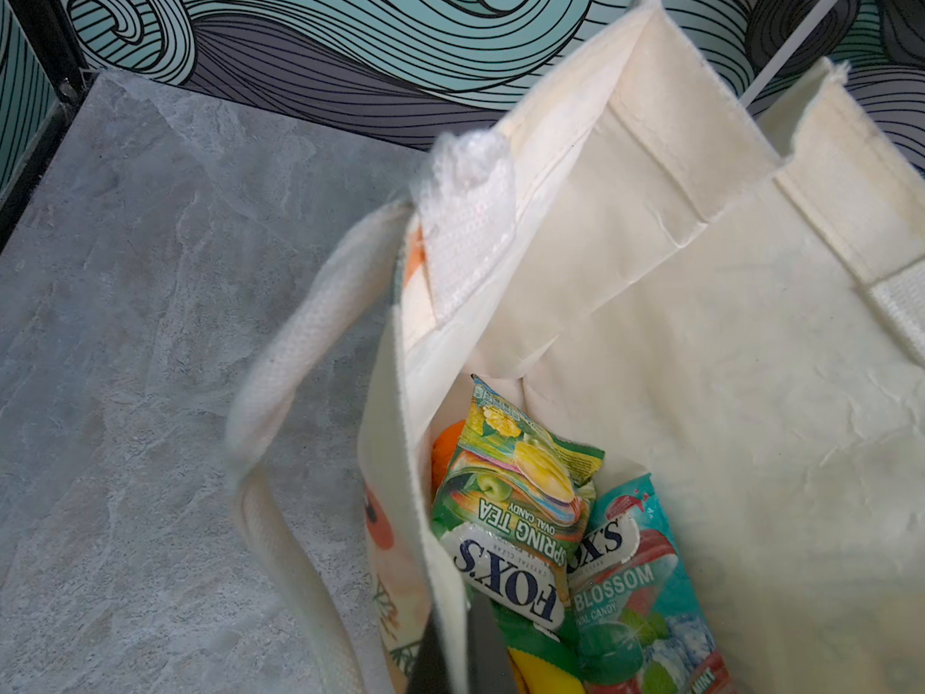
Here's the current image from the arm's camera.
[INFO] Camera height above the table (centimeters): 36.0
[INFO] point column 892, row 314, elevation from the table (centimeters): 27.6
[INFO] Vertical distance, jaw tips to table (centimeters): 25.7
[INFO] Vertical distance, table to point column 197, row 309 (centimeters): 0.0
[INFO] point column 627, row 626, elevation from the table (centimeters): 10.5
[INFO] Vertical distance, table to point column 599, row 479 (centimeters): 8.4
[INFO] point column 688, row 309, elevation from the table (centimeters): 21.6
